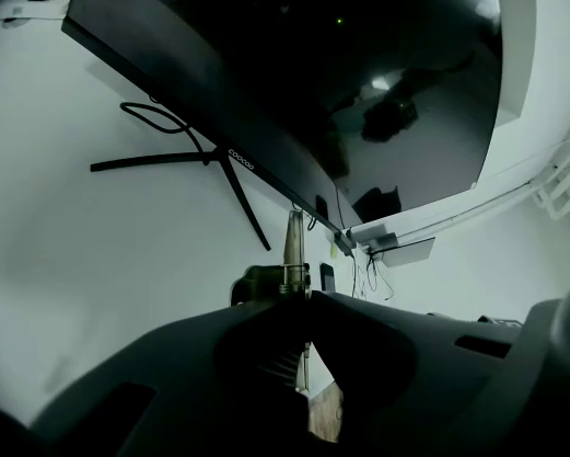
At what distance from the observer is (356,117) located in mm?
149

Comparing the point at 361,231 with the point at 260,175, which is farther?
the point at 361,231

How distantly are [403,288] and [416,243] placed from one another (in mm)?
881

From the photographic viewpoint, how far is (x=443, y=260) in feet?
3.764

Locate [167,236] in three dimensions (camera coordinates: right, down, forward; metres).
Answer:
(-0.163, 0.013, 0.212)

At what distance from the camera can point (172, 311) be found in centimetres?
18.8

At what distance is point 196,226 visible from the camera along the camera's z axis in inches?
9.86

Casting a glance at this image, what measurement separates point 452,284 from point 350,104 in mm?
1853

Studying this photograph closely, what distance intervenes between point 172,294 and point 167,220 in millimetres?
99

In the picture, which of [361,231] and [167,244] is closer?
[167,244]

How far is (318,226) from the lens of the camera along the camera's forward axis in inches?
24.00

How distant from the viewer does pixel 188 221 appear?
0.794 feet

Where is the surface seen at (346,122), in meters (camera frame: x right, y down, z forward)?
(0.067, -0.120, 0.155)

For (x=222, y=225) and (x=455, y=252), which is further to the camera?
(x=455, y=252)

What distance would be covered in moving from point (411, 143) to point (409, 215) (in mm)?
1066

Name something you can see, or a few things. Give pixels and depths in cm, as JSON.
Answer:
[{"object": "monitor", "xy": [322, 76], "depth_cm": 11.4}]

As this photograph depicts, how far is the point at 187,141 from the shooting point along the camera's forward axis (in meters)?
0.260

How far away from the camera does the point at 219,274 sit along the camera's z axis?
0.852 feet
